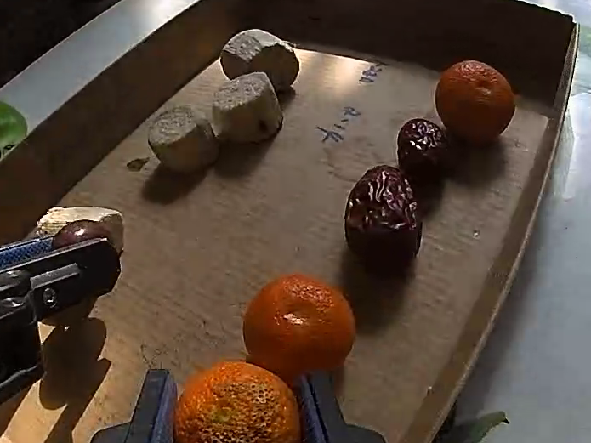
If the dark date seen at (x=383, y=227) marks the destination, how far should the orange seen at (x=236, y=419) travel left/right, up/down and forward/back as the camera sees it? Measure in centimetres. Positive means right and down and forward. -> 4.7, -4.2, 5.8
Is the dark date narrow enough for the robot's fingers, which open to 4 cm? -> Yes
